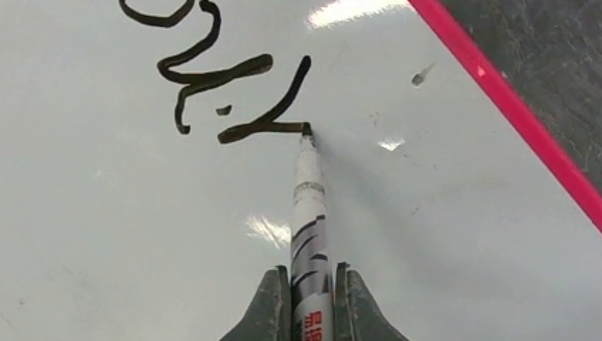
Question: Can you tell how much farther the camera is from the whiteboard at x=54, y=239 than from point x=480, y=151? Tell me briefly.
Answer: By about 7.2 centimetres.

Question: The grey marker at x=307, y=212: more than 10 centimetres from the lens or not? Answer yes or no.
Answer: yes

Question: Would you say point x=70, y=245 sits under 40 centimetres away from the camera? Answer yes or no.
Answer: yes

Question: Could you check which is nearer to the camera, point x=6, y=269 or point x=398, y=111? Answer in a sentence.
Answer: Point x=398, y=111 is closest.

Question: What's the distance from my viewpoint to point x=111, y=338? Answer in a sentence.
Answer: Its depth is about 24.7 centimetres.

Question: From this vantage point, how far off is point x=455, y=132? Tell me briefly.
Answer: Close to 17.2 centimetres.

